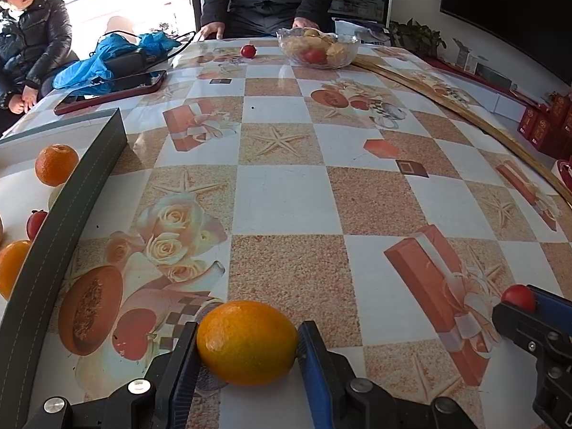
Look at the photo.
Query: Between the blue cloth and the long tray, which is nearer the lens?
Result: the long tray
Query: Say which is more distant from the camera: the phone or the worktop.
Result: the phone
Query: Jaw opening for the orange?
Result: 4 cm
